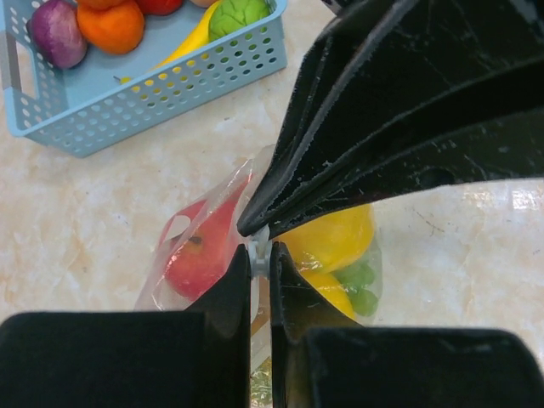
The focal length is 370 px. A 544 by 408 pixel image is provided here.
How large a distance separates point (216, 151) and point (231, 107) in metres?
0.05

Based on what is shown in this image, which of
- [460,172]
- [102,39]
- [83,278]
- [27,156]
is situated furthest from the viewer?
[27,156]

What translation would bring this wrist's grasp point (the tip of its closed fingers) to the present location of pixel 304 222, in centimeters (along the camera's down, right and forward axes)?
(-1.3, 1.5, -2.1)

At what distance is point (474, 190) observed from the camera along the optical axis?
1.086 feet

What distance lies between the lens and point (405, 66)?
7.3cm

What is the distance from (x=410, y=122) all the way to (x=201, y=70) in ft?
1.01

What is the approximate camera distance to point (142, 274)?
14.66 inches

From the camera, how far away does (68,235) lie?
1.321ft

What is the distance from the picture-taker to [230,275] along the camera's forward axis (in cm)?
10.8

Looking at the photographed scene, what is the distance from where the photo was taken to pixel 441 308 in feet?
1.02

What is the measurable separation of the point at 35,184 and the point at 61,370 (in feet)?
1.58

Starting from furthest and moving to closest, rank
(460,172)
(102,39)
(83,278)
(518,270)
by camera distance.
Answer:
1. (102,39)
2. (83,278)
3. (518,270)
4. (460,172)

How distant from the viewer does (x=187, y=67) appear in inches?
13.59

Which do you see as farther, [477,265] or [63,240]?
[63,240]

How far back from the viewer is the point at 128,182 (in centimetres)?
40.6

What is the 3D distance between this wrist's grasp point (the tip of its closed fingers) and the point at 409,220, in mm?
226

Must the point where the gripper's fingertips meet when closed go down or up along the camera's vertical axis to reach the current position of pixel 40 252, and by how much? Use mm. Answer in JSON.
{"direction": "down", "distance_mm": 35}

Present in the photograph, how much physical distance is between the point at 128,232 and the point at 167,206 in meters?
0.05

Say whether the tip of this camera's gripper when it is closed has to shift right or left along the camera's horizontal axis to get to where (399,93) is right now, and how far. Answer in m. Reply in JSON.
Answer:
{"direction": "right", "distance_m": 0.031}

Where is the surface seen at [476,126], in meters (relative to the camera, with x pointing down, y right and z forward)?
(-0.016, 0.042, 0.076)

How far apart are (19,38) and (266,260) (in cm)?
45.5

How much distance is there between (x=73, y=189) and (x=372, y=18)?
1.365ft

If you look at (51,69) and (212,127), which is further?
(51,69)

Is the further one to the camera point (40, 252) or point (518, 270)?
point (40, 252)

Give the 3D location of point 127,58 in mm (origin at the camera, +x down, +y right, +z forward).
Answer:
(-181, -180, 450)

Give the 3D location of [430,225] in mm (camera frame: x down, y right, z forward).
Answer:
(19, 141, 330)

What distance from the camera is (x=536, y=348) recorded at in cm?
28.9
